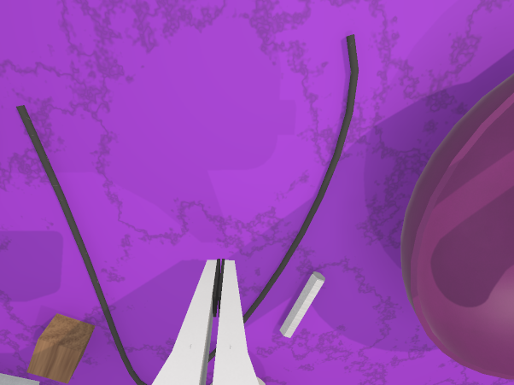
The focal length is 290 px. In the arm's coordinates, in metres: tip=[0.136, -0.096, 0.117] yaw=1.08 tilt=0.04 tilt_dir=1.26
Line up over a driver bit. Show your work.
Driver bit: at (302, 304)
Spot straight below the gripper: (222, 246)
Gap right in the picture ≈ 0.051 m
Gap up in the picture ≈ -0.038 m
Picture right, in the arm's axes = (cos(yaw), sin(yaw)) = (cos(1.08), sin(1.08)) = (0.471, 0.882)
Picture up, in the arm's axes = (-sin(yaw), cos(yaw)) = (-0.882, 0.471)
Move = gap right · picture right + gap up · picture up = 0.051 · (0.471, 0.882) + (-0.038) · (-0.882, 0.471) = (0.058, 0.027) m
New position = tip + move = (0.136, -0.096) + (0.058, 0.027) = (0.194, -0.069) m
Distance to move = √(0.058² + 0.027²) = 0.064 m
Lined up before the move (within 0.02 m)? 0.064 ≥ 0.02, so no
